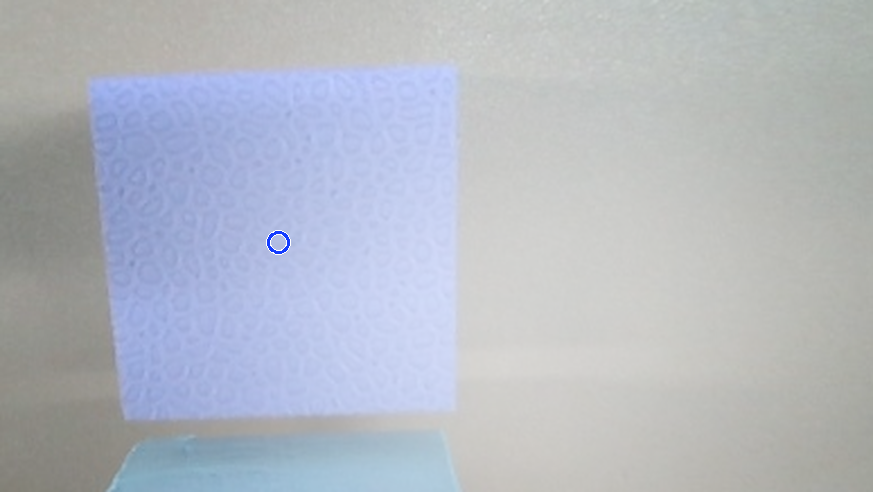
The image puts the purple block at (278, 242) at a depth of 147 mm.
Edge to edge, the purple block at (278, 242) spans 59 mm.
